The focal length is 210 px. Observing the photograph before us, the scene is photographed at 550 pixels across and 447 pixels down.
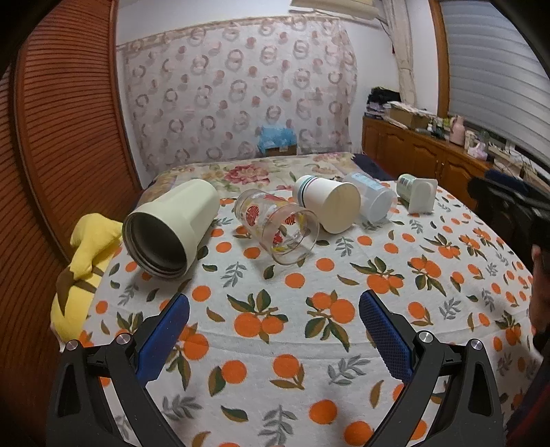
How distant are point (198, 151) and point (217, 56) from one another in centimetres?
99.1

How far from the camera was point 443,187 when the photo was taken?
43.64 inches

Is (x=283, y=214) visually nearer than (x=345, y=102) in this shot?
Yes

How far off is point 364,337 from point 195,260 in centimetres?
20.9

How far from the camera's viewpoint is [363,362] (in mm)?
140

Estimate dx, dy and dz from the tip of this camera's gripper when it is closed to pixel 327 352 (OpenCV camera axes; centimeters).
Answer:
(4.4, 6.4, 2.2)

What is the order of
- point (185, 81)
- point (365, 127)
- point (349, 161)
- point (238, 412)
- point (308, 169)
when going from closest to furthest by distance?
1. point (238, 412)
2. point (308, 169)
3. point (349, 161)
4. point (185, 81)
5. point (365, 127)

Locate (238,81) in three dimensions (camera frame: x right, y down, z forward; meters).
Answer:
(-0.339, -1.422, 1.581)

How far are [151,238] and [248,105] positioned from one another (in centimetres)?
194.7

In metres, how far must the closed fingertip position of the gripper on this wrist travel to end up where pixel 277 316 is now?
0.069

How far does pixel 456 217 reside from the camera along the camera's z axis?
293 mm

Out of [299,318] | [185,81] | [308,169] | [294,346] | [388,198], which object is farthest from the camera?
[185,81]

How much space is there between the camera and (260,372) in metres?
0.142

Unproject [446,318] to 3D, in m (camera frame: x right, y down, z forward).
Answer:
(0.179, 0.088, 0.153)

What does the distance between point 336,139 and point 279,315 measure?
2195 millimetres

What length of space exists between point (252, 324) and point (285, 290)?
50 mm

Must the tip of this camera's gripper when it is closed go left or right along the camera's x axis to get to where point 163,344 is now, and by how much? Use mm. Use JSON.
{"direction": "left", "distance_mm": 49}

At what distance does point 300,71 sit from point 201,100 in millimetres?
986

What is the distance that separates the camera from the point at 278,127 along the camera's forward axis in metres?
1.908

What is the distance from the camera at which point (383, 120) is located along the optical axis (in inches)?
65.33

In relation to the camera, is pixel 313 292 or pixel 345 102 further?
pixel 345 102

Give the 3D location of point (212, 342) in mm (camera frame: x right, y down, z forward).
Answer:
(-55, 96, 164)

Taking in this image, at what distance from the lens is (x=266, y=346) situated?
6.35 inches

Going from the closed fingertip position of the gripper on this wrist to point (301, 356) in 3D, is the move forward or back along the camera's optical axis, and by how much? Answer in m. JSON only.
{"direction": "forward", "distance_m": 0.022}

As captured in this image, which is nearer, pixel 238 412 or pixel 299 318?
pixel 238 412

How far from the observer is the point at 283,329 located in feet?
0.572

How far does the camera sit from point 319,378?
0.442 ft
